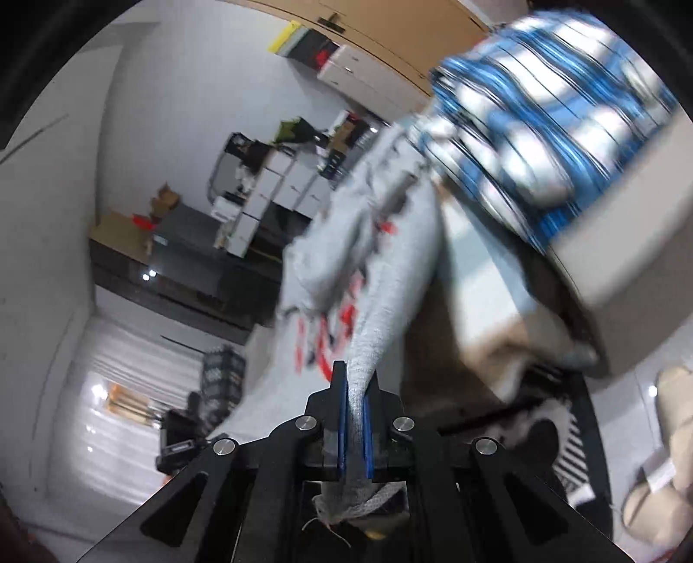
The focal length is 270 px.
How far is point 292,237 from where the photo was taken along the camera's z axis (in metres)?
1.974

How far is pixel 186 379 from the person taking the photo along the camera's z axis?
254.2cm

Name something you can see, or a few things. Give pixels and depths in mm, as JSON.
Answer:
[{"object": "long dark cabinet", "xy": [182, 260], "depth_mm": 1858}]

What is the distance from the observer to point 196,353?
8.883ft

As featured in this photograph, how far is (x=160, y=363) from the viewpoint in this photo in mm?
2430

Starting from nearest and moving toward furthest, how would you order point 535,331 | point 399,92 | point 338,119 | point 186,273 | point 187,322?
point 535,331 < point 399,92 < point 338,119 < point 186,273 < point 187,322

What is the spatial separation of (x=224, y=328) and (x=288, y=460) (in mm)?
2888

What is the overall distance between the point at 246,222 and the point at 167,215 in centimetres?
83.4

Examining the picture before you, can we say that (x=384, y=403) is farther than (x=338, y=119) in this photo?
No

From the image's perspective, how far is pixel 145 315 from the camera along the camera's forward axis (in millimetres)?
2251

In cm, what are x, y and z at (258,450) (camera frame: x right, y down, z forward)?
(-2.9, 4.5, 6.7)

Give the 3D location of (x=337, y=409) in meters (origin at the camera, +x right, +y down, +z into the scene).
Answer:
(-0.006, 0.039, 0.088)

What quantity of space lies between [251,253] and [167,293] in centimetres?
102.2

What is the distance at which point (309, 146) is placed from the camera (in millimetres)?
1635

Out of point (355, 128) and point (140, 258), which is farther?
point (140, 258)

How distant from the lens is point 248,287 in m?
2.164

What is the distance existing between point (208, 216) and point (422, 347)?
8.040 ft

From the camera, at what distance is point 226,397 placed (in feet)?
1.954
